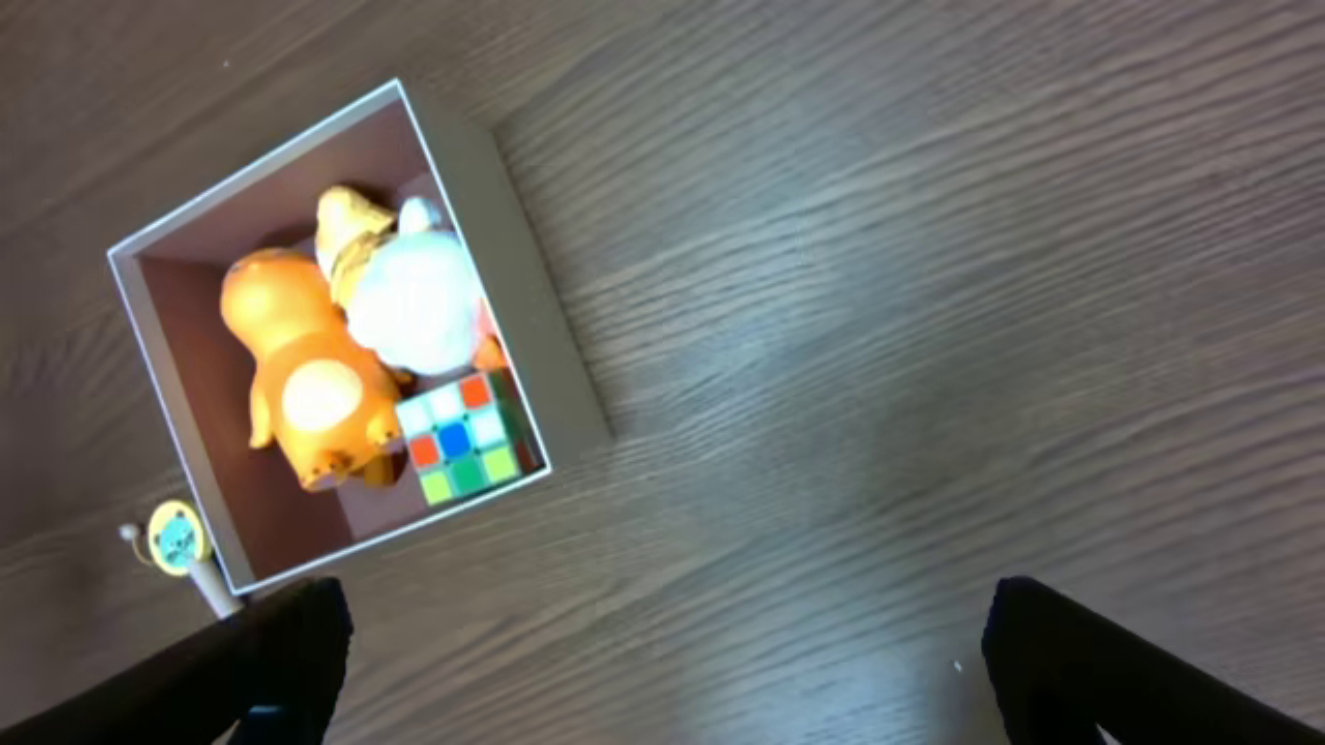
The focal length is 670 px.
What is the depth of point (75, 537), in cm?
48.5
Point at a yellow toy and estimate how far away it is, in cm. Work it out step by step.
Position in the image: (324, 394)
Endpoints: (288, 251), (339, 483)
Size in the image = sqrt((339 - 288)^2 + (483 - 251)^2) = 238 px
True size ≈ 13.5 cm
Distance from the camera = focal length * true size / size in the image = 670 * 13.5 / 238 = 38.0 cm
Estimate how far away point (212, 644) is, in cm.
7.1
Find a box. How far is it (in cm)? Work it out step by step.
Position in the image: (398, 147)
Endpoints: (161, 399), (539, 253)
Size in the image = sqrt((539 - 161)^2 + (399 - 253)^2) = 405 px
True size ≈ 21.4 cm
Distance from the camera = focal length * true size / size in the image = 670 * 21.4 / 405 = 35.4 cm
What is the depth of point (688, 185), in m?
0.37
